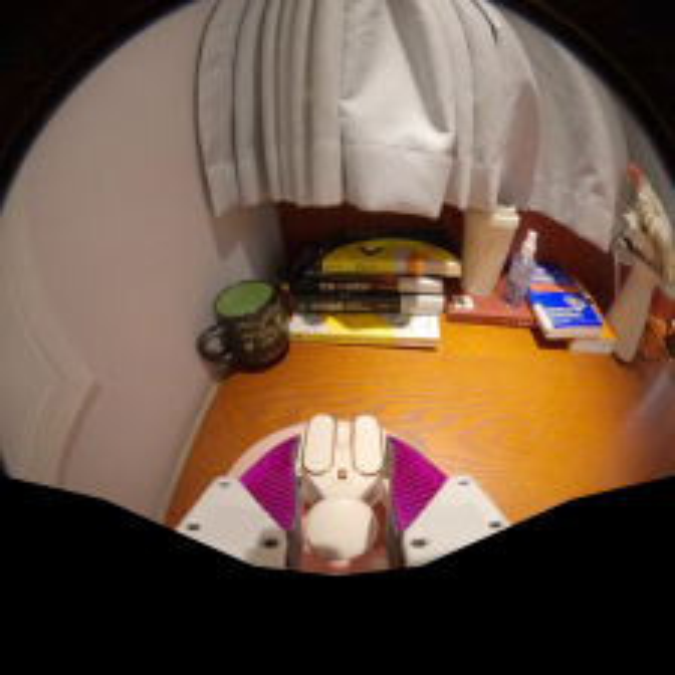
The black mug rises 0.099 meters from the work surface.
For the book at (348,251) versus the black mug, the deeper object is the book.
